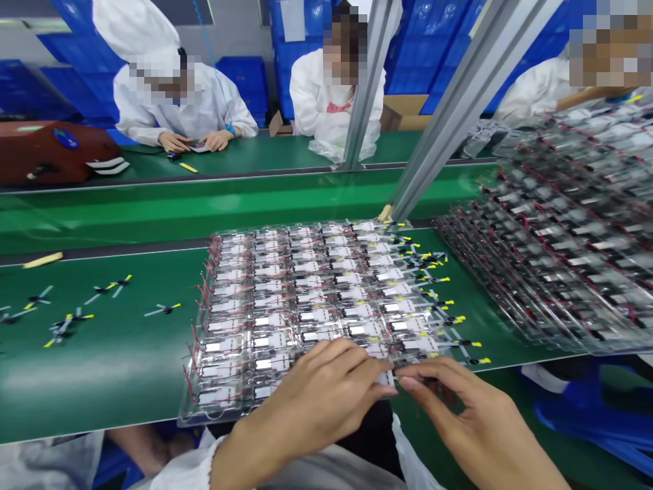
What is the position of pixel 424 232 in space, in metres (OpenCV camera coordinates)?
(0.224, -0.039, 0.521)

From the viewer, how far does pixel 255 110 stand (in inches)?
106.59

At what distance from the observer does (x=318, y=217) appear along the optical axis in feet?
3.166

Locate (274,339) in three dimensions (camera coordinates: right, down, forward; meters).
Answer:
(-0.064, 0.152, 0.254)

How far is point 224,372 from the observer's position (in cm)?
22.8

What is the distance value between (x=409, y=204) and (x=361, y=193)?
1.962 ft

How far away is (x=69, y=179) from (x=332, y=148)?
0.782m

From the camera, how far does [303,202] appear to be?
1178 mm

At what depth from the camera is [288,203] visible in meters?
1.153

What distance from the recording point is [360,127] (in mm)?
574

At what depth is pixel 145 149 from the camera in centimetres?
73.9

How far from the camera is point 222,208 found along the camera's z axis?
98.8 centimetres

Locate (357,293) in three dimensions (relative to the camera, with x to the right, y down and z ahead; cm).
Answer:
(4.3, 9.2, 30.9)

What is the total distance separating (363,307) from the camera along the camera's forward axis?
0.966 feet

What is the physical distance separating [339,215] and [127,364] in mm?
800
